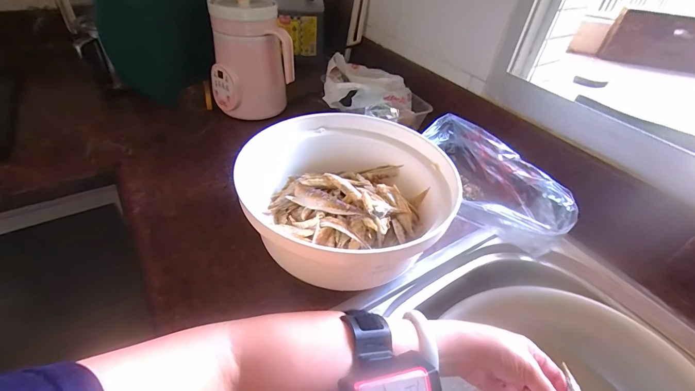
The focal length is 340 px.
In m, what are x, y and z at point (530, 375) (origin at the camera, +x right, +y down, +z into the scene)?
(0.166, 0.164, 0.308)

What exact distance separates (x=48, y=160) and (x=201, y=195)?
0.803 feet

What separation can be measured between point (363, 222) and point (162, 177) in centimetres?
30.8

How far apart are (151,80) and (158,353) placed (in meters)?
0.800

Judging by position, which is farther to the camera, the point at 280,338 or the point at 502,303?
the point at 502,303

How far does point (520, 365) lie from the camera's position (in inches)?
12.08

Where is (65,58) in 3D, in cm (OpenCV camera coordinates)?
(-64.8, -31.6, 77.9)

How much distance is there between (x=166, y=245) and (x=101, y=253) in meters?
0.299

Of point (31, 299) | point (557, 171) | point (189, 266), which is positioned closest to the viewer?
point (189, 266)

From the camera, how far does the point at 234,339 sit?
0.833 feet

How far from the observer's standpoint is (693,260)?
0.411 m

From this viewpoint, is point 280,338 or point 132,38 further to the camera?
point 132,38

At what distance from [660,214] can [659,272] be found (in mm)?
74

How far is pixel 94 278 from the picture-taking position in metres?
0.606

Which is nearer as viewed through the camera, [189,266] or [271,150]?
[189,266]

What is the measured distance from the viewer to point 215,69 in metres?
0.573

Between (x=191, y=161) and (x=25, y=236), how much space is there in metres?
0.275

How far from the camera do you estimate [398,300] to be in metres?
0.384

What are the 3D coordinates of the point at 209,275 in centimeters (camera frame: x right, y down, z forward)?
(-15.3, 8.9, 37.6)

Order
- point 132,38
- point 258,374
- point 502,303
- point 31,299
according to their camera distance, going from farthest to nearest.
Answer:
1. point 132,38
2. point 31,299
3. point 502,303
4. point 258,374

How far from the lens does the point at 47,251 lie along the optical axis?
1.794 ft

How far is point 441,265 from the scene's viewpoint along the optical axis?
1.364 feet

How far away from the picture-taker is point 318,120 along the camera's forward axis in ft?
1.509
